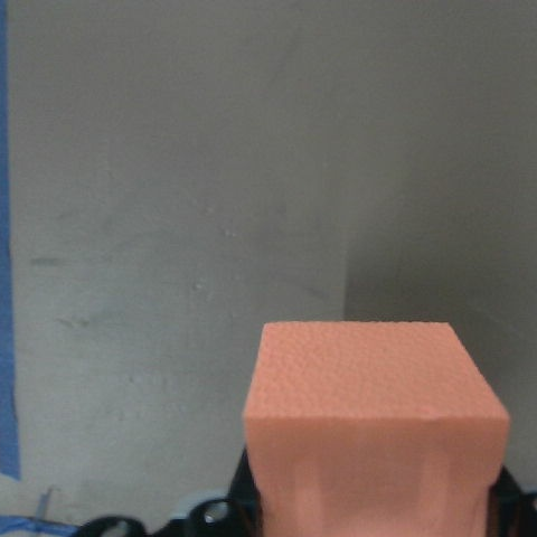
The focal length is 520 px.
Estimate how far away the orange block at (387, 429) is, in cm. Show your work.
Physical span: about 5.9 cm
Opposite edges: (245, 429), (507, 429)
Span in the image = 507 - 245 = 262 px
Distance from the camera = focal length * physical span / span in the image = 520 * 5.9 / 262 = 11.7 cm
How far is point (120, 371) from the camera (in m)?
0.216
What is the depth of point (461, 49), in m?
0.195
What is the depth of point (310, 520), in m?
0.122
